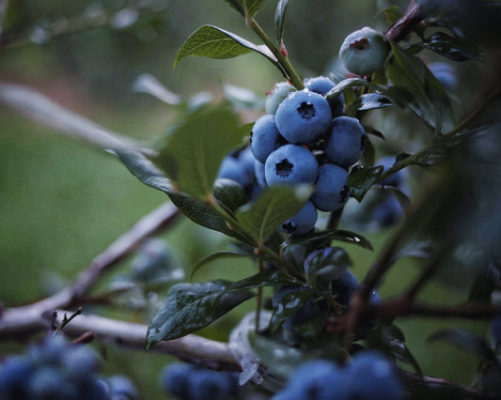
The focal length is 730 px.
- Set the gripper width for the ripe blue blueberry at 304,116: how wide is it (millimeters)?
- Looks like 15 mm.
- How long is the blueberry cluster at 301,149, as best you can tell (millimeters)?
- Estimated 45 mm.
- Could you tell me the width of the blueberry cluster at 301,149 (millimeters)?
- I'd say 29 mm.
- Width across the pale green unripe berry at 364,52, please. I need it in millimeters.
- Approximately 14 mm.
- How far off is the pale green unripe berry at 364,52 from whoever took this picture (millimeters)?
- About 214 mm from the camera.
